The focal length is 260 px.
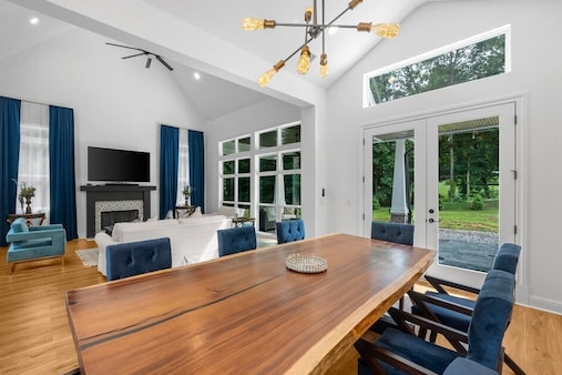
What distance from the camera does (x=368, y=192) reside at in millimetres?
4394

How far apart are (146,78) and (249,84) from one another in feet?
15.7

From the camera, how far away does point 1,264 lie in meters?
3.73

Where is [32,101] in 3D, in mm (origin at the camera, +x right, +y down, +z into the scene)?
(-5384, -1855, 5191)

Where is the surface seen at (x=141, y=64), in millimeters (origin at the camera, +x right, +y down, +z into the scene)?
(-3787, -3286, 6731)

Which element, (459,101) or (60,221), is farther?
(60,221)

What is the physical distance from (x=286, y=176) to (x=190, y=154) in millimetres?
3341

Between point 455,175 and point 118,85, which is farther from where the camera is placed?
point 118,85

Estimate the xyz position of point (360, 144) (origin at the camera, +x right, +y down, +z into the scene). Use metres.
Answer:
(1.26, -0.70, 4.44)

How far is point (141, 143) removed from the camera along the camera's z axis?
6885 millimetres

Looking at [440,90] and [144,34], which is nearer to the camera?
[144,34]

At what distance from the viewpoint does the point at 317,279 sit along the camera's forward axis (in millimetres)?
1583

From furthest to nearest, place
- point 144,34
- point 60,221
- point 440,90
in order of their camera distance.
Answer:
1. point 60,221
2. point 440,90
3. point 144,34

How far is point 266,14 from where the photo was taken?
306 cm

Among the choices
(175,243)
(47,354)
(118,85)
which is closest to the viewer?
(47,354)

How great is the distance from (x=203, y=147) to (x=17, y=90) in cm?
445

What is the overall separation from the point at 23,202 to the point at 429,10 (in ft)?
25.7

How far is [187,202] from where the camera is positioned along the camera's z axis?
753 centimetres

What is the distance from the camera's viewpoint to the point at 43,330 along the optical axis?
2156mm

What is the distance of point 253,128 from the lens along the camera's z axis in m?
6.83

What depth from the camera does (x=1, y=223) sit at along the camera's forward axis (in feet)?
15.5

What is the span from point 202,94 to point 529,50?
6636mm

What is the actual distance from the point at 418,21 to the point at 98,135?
693 cm
